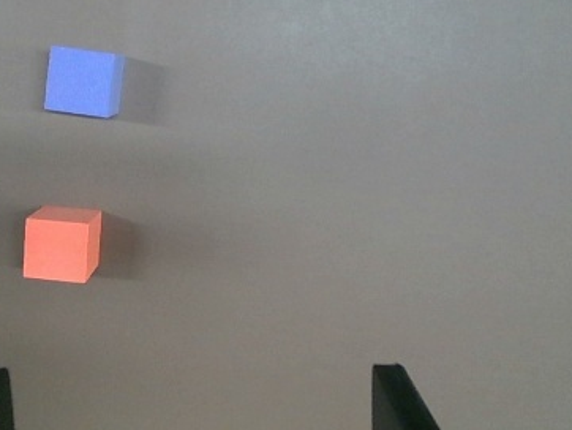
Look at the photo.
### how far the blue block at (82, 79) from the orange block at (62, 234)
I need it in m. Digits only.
0.151

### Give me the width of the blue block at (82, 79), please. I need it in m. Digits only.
0.067

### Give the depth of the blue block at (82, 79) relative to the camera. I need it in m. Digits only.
0.573

